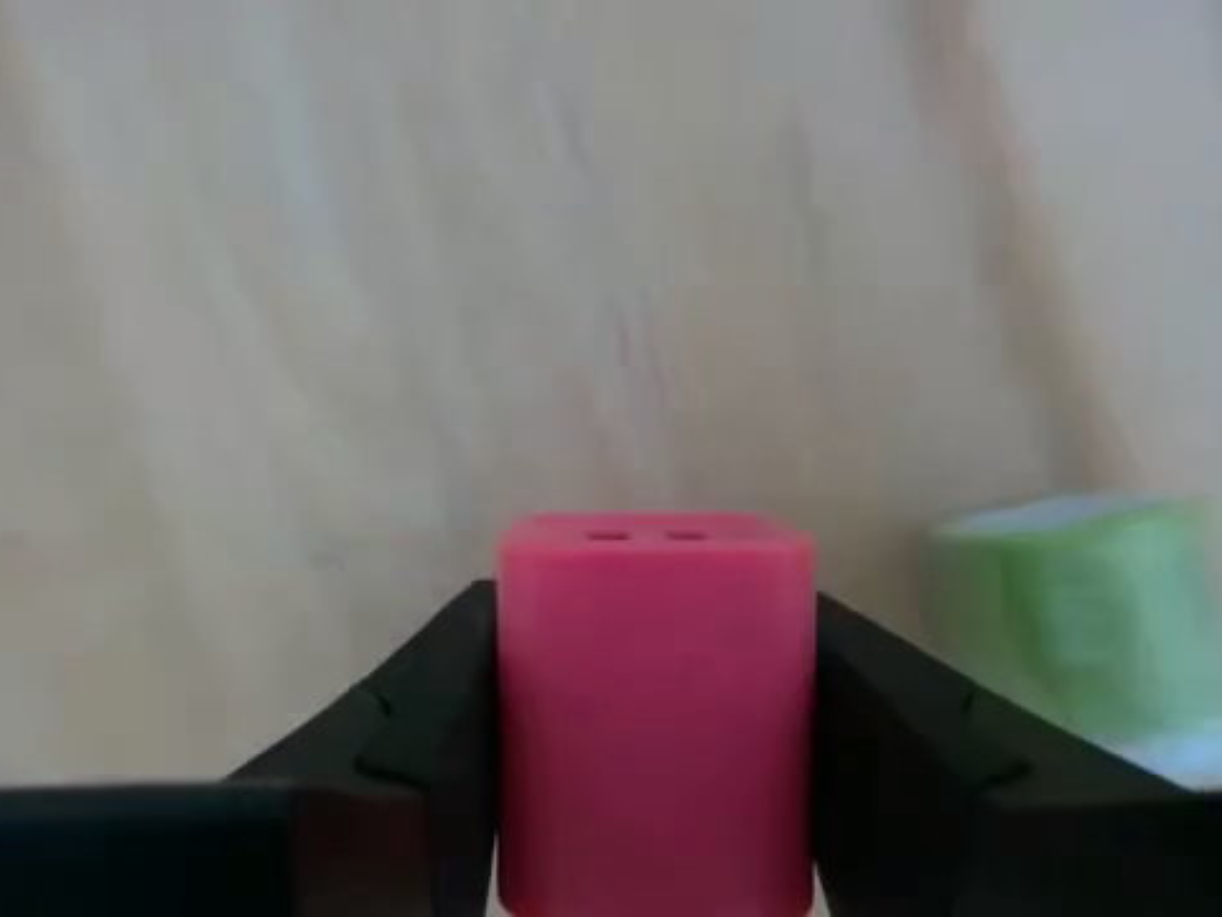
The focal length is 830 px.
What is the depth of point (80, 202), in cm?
13.9
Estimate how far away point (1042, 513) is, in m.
0.117
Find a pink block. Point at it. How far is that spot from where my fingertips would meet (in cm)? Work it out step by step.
Where the fingertips would meet: pixel (635, 611), depth: about 11.0 cm
Pink block: pixel (650, 602), depth: about 8.0 cm
Ahead = object depth - fingertip depth = 8.0 - 11.0 = -3.0 cm
Right of the fingertips: about -0.1 cm
Down from the fingertips: about -0.6 cm
Straight-line distance = sqrt(ahead^2 + right^2 + down^2) = sqrt((-3.0)^2 + (-0.1)^2 + (-0.6)^2) = 3.1 cm
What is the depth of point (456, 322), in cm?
13.6
